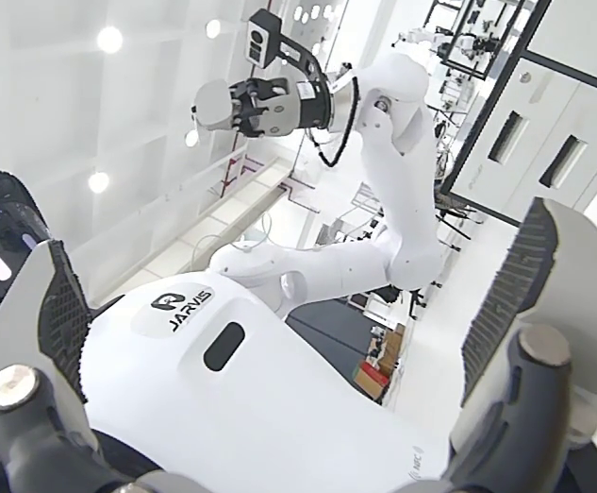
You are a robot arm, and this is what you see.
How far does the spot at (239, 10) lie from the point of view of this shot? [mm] Around 6043 millimeters.
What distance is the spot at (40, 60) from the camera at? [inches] Somewhere near 162.5 inches.
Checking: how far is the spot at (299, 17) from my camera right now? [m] Roughly 6.317 meters.
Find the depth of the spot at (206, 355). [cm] Somewhere near 45.9 centimeters.
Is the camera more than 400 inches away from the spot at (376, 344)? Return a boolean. false
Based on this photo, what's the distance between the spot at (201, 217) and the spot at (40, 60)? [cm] 348.9 centimeters
